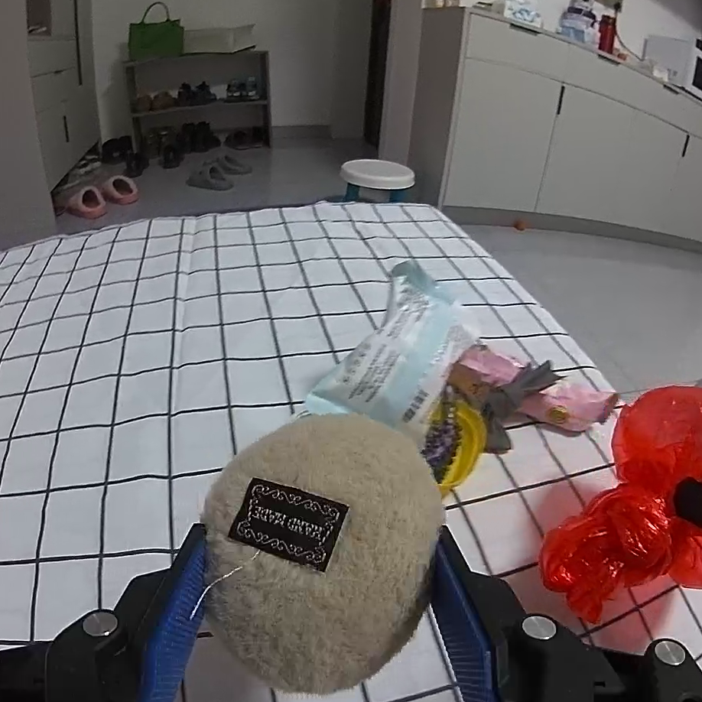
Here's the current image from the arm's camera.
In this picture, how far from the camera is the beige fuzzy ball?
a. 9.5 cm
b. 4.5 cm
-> a
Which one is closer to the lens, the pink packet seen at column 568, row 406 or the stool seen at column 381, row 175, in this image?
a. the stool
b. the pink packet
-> b
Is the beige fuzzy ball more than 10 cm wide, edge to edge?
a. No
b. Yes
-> a
